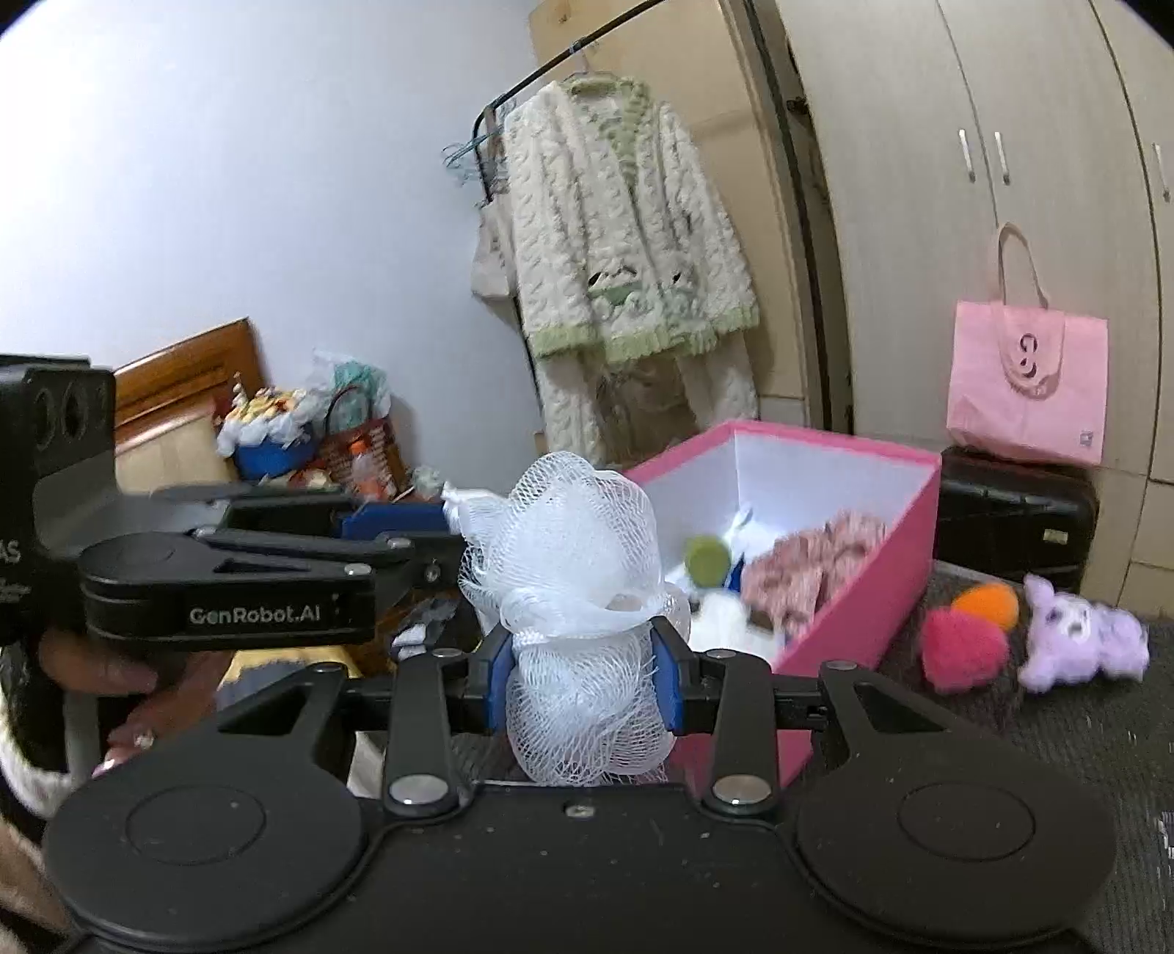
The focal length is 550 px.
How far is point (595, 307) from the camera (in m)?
1.03
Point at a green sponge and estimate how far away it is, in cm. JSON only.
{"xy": [706, 555], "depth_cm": 43.4}
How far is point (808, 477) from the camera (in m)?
0.44
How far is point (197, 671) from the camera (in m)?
0.14
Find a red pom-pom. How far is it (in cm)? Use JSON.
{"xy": [963, 650], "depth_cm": 26.8}
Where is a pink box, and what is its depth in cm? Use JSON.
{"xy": [797, 478], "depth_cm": 44.7}
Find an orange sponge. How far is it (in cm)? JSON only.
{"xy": [992, 601], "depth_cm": 29.2}
